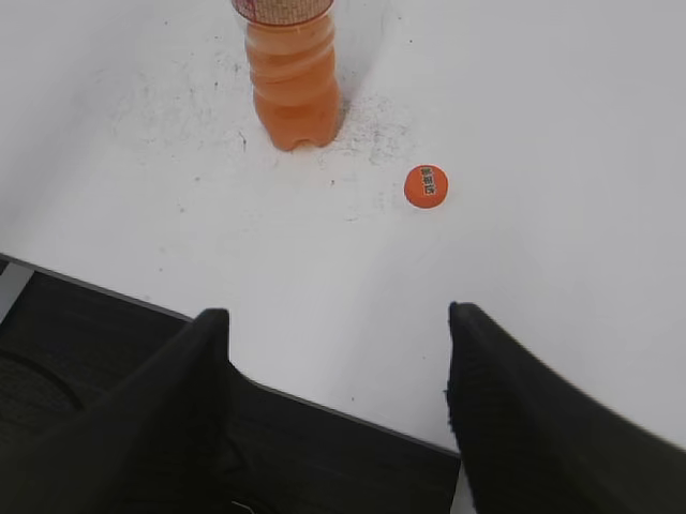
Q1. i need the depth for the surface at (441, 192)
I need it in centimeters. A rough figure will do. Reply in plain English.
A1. The z-distance from the camera to the surface at (441, 192) is 35 centimeters.

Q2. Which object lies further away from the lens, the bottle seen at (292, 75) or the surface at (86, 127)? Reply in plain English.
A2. Ranking the bottle seen at (292, 75) and the surface at (86, 127) by depth, the farther comes out as the surface at (86, 127).

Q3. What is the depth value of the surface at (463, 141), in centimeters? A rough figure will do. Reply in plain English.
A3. The camera is separated from the surface at (463, 141) by 38 centimeters.

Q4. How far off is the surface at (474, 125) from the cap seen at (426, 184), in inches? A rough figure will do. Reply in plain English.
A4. Between the cap seen at (426, 184) and the surface at (474, 125), the distance is 3 inches.

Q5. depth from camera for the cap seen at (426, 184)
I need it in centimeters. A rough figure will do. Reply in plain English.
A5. The cap seen at (426, 184) lies at roughly 35 centimeters from the camera.

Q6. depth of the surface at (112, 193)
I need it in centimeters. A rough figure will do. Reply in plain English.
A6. The surface at (112, 193) sits 36 centimeters from the camera.

